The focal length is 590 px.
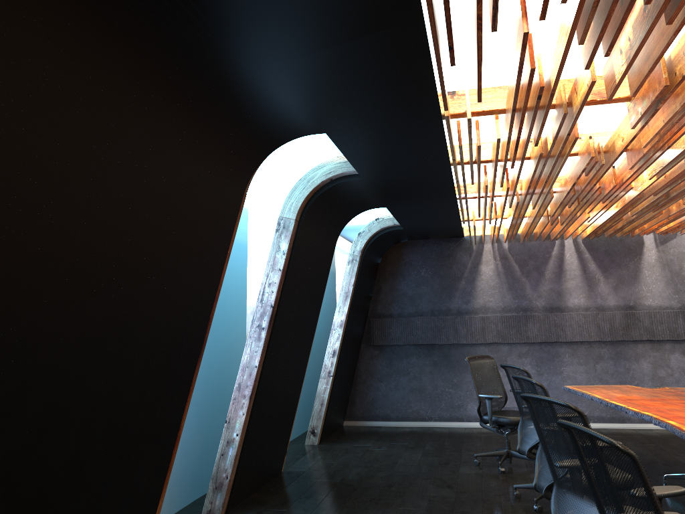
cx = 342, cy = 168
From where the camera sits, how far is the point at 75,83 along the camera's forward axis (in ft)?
8.44

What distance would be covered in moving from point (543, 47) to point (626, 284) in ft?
21.8

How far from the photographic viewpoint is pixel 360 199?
265 inches

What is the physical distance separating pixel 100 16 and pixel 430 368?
343 inches

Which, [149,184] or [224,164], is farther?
[224,164]

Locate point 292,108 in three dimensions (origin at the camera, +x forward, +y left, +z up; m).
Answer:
(3.91, 0.33, 0.41)

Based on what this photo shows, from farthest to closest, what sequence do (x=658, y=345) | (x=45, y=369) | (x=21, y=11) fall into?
1. (x=658, y=345)
2. (x=45, y=369)
3. (x=21, y=11)

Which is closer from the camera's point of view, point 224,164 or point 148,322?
point 148,322

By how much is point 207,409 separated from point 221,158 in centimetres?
346

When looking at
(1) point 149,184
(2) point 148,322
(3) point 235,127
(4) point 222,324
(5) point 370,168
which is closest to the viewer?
(1) point 149,184

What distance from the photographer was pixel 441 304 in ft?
32.9

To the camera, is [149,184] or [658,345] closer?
[149,184]

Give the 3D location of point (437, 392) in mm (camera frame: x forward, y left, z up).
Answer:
(9701, -1576, -3695)

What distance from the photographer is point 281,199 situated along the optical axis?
916 cm

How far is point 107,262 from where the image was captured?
3019 mm

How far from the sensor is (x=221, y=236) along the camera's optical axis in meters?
4.22

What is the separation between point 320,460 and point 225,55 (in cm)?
603

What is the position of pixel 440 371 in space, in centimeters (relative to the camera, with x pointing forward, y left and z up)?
(977, -163, -338)

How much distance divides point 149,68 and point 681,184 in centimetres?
556

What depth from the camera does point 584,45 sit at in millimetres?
3049

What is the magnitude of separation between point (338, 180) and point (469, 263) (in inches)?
197

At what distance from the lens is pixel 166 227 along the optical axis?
3504 mm

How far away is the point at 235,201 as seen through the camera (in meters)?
4.33
